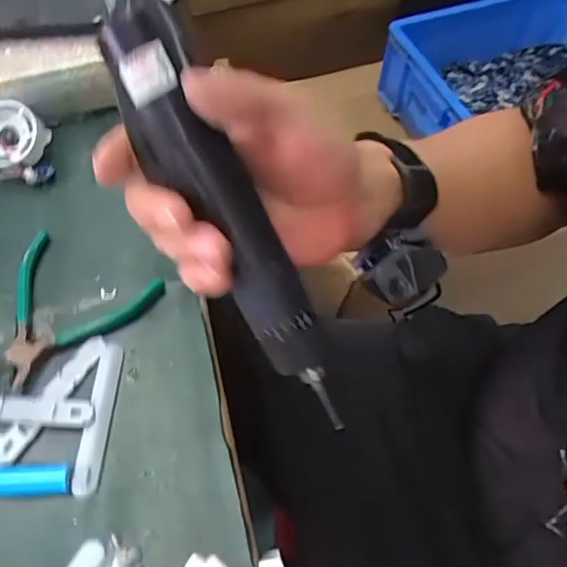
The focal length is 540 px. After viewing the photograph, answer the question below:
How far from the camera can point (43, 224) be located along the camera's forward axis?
40.6 cm

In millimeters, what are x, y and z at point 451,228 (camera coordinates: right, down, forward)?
(118, -41, 401)

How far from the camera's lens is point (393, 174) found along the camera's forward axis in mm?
313

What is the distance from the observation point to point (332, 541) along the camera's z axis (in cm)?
46.0

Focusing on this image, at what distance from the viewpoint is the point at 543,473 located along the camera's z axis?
359mm

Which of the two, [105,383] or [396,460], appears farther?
[396,460]

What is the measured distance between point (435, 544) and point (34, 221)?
0.407 m

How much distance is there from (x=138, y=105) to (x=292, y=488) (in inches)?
13.89

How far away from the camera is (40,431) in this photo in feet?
1.067

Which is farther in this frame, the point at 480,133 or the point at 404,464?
the point at 404,464

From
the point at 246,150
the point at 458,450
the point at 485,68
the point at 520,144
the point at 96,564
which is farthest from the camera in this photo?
the point at 485,68

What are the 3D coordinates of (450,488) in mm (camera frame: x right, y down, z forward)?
(131, 163, 463)

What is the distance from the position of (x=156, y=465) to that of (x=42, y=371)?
0.097m

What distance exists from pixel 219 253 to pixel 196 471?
16.6 cm

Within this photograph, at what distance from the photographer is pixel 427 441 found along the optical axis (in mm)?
470

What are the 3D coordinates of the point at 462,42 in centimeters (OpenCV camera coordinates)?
(31.1, -42.8, 96.9)

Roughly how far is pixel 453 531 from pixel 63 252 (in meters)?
0.380

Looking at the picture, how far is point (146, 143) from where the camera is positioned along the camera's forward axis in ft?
0.796

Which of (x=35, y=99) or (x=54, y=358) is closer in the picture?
(x=54, y=358)

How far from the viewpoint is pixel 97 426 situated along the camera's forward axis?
326 millimetres

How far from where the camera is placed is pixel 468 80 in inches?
38.20

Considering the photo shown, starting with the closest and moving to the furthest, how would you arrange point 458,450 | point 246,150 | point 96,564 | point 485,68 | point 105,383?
point 246,150 < point 96,564 < point 105,383 < point 458,450 < point 485,68

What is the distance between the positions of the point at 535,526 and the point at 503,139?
0.260m
